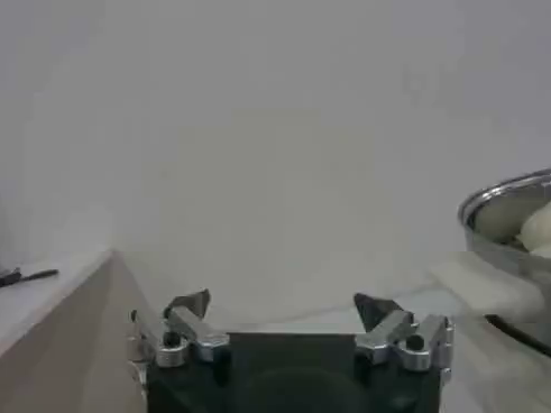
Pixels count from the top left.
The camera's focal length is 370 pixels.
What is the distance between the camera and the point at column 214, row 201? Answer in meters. Around 0.638m.
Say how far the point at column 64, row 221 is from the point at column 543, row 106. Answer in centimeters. Around 82.9cm.
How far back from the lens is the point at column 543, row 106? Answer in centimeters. Around 60.7cm.
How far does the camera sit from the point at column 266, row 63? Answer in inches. Around 23.2in.
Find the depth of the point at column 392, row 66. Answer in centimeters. Around 59.3cm.
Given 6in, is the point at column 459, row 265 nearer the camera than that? Nope.
